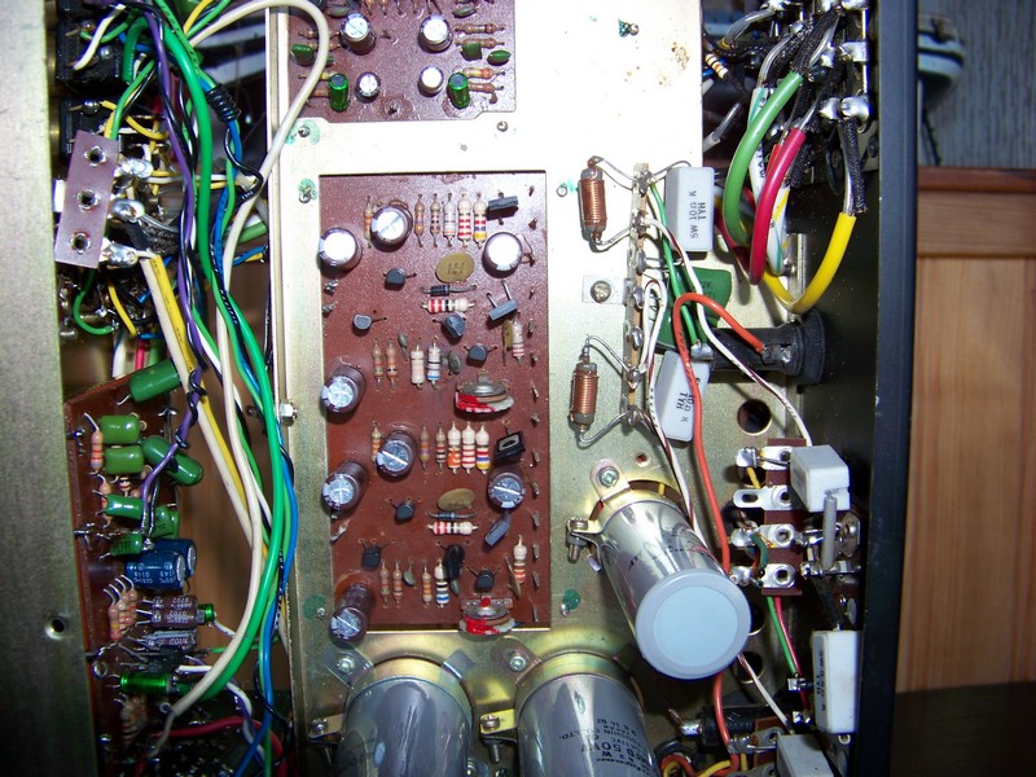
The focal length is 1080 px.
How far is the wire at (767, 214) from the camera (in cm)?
25.5
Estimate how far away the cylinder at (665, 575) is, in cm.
27.2
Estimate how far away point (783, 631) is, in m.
0.27
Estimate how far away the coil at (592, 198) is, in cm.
28.3
